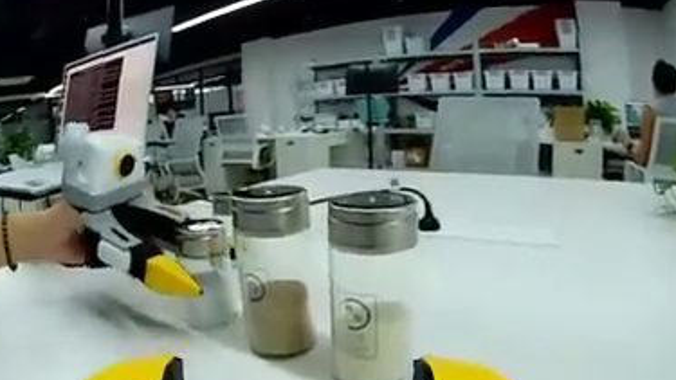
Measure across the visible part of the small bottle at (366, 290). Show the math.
True span ≈ 4.6 cm
Edges: (330, 290), (408, 290)
Span in the image = 408 − 330 = 78 px
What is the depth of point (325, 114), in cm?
545.3
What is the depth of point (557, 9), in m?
3.75
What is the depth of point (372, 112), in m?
4.16
